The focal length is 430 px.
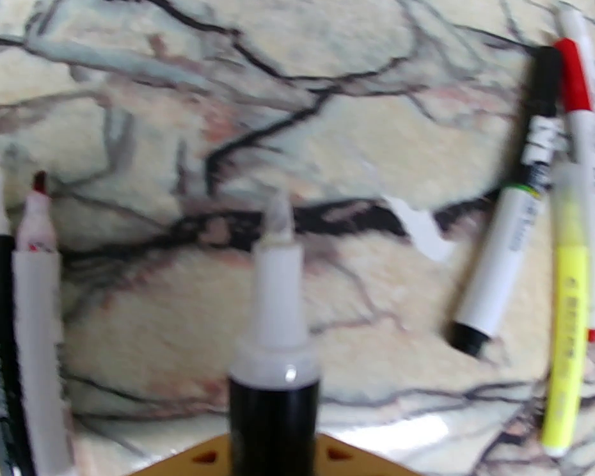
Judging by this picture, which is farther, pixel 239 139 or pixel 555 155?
pixel 555 155

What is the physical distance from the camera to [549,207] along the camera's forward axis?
0.535 ft

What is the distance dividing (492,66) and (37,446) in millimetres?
223

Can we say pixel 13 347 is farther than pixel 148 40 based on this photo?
No

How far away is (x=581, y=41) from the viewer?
0.533 ft

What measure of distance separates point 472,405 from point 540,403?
45 millimetres

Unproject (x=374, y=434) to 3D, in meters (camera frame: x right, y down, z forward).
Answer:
(0.029, 0.070, 0.140)

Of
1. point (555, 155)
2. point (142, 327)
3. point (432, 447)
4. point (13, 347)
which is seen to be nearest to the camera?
point (13, 347)

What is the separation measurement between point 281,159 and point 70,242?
73mm

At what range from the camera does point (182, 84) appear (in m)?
0.130

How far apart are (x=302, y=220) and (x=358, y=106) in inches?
1.78

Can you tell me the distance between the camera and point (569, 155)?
168 mm

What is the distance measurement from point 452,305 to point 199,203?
96 mm

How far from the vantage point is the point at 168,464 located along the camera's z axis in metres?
0.071

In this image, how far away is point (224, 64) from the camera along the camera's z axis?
0.133 m

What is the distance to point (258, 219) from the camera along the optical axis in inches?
5.27

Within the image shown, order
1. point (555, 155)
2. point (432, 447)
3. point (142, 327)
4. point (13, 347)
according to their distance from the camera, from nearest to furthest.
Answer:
point (13, 347), point (142, 327), point (432, 447), point (555, 155)

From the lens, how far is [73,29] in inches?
4.77

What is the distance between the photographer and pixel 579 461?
169 millimetres

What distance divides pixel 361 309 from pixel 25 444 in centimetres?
12.0

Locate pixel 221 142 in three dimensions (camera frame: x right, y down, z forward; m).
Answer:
(-0.024, -0.030, 0.132)

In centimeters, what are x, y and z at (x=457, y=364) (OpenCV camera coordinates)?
(6.2, 4.8, 14.9)

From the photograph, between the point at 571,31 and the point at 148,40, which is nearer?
the point at 148,40
